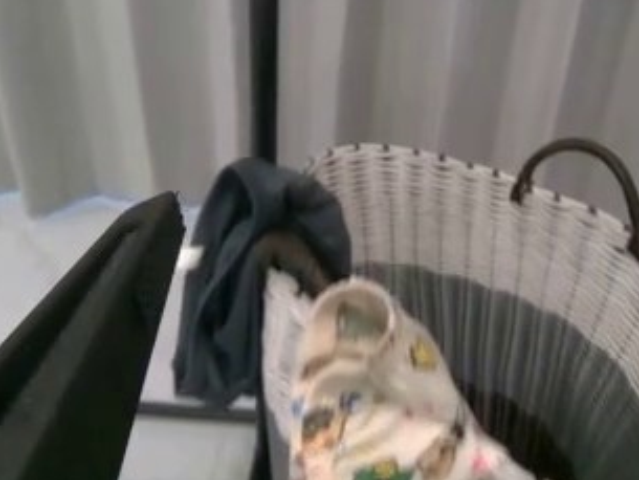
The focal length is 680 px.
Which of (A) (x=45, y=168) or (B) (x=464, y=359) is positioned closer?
(B) (x=464, y=359)

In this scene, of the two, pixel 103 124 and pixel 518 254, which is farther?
pixel 103 124

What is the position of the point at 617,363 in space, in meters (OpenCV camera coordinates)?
(0.292, 0.122, 0.638)

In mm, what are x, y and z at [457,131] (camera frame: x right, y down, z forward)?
(268, -210, 1286)

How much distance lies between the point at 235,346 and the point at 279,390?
52mm

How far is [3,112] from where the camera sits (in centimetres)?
132.3

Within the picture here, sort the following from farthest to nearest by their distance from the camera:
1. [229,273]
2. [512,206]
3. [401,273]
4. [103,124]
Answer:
[103,124] > [401,273] > [512,206] > [229,273]

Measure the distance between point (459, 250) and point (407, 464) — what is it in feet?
1.189

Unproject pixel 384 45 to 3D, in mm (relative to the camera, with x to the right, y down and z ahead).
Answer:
(119, -352, 1212)

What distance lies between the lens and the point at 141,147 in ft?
4.519

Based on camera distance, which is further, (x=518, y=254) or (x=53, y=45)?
(x=53, y=45)

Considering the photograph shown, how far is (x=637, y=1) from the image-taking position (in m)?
1.133

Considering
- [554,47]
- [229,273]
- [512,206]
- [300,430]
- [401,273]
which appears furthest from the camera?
[554,47]

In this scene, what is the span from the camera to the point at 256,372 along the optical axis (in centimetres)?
58.4

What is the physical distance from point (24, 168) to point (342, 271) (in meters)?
0.999

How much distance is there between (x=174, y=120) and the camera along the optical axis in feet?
4.441

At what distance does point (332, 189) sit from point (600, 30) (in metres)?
0.696

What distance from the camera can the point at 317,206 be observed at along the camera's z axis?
1.855ft

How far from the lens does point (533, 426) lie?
2.536 feet

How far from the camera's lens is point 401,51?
1216mm

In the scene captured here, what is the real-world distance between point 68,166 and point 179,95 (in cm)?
29.0

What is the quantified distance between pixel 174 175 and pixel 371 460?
1062 millimetres

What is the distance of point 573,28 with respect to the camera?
114.2 cm
